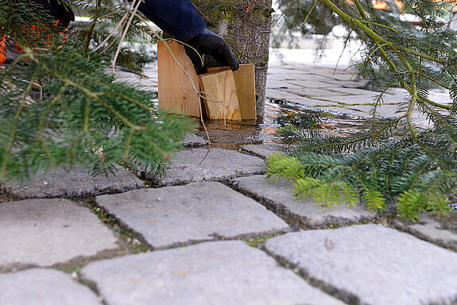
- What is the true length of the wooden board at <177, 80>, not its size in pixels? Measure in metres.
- Approx. 0.19m
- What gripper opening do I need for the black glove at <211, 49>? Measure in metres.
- Approx. 0.12m
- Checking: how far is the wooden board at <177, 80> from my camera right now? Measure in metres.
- Approx. 1.62m
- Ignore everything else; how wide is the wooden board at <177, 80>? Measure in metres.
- Approx. 0.10m
